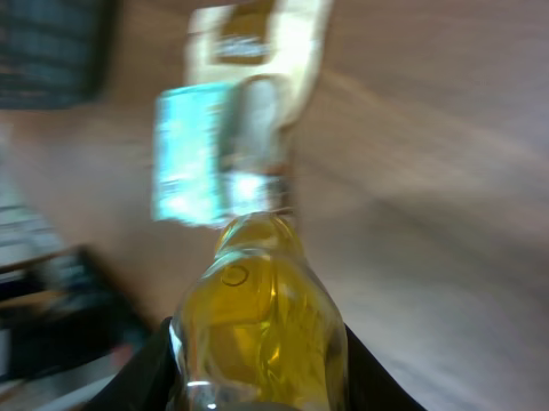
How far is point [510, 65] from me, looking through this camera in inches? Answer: 9.3
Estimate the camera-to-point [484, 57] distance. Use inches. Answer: 9.7
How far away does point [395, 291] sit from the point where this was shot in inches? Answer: 11.5
